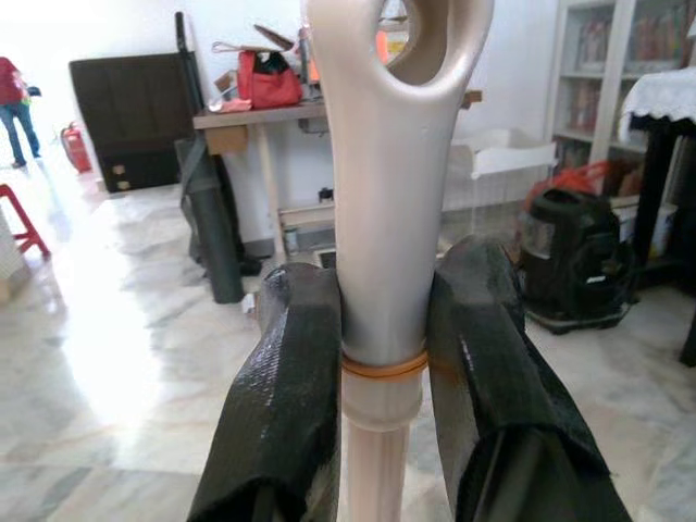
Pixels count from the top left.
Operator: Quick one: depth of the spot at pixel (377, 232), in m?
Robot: 0.080 m.
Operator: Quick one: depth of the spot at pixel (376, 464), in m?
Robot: 0.121 m.
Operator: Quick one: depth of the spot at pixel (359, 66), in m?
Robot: 0.065 m.
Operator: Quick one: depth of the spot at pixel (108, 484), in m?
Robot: 1.050 m.
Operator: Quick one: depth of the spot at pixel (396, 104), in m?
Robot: 0.067 m.
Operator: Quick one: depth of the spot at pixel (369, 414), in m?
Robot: 0.106 m.
